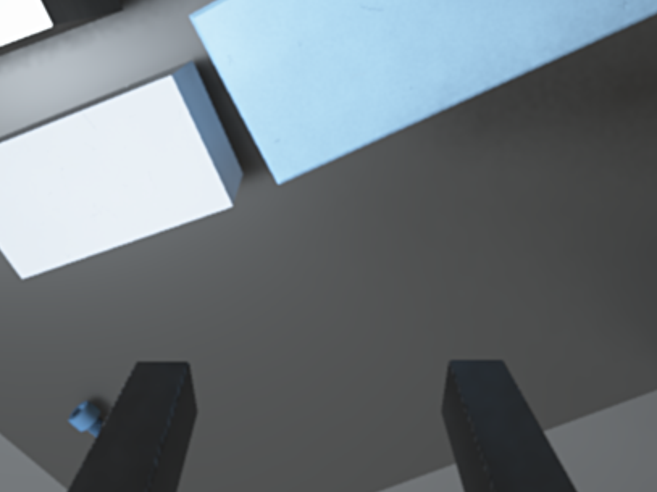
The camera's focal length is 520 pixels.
Which has more distance from the camera: the surface at <231, 265> or the block located at <418, 31>? Answer in a sentence. The surface at <231, 265>, it's more distant.
Is the bolt located at <86, 418> less than 0.14 meters from the camera? Reply YES or NO. NO
Of the surface at <560, 297> and the surface at <280, 100>, which one is farther from the camera? Tell me briefly. Looks like the surface at <560, 297>.
